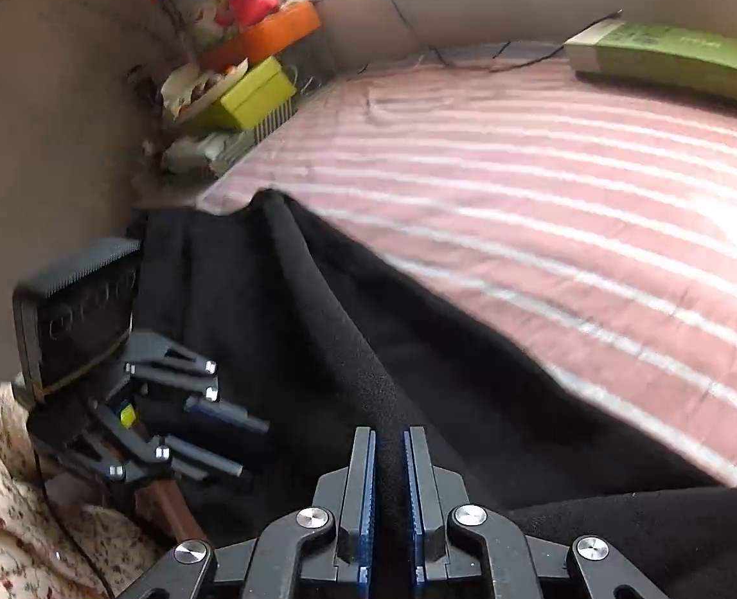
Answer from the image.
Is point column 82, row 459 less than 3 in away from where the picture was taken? nope
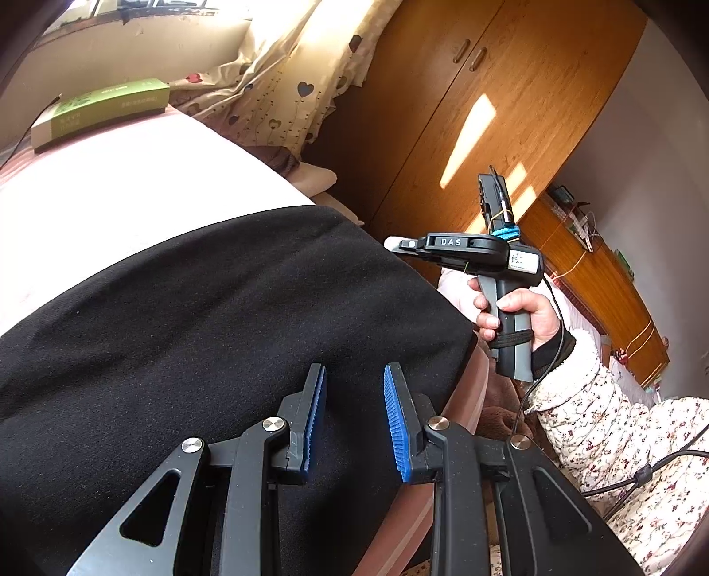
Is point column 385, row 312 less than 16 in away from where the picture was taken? yep
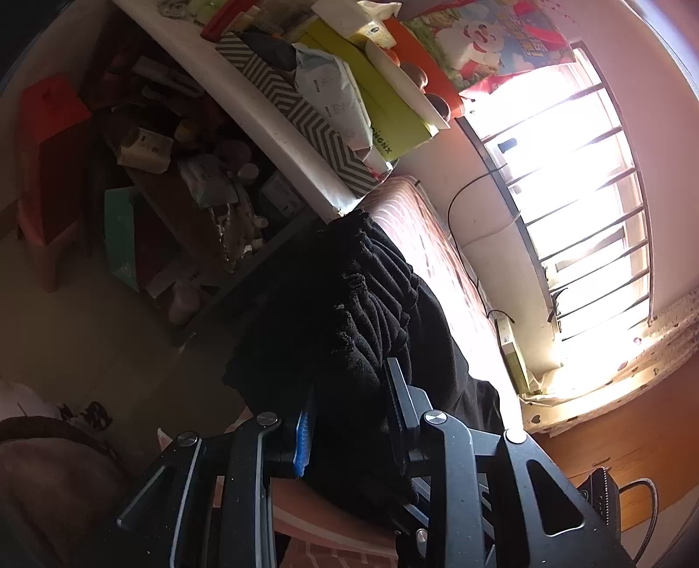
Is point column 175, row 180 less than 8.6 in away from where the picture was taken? nope
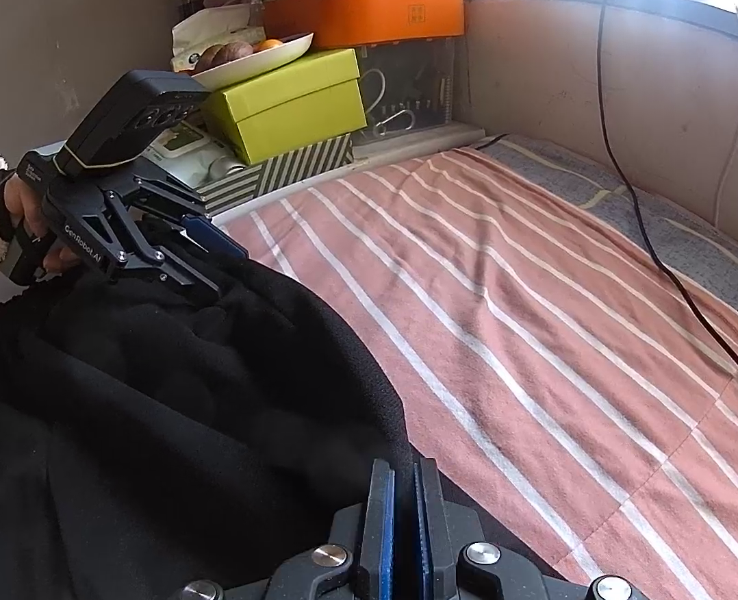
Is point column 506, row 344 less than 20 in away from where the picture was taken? yep
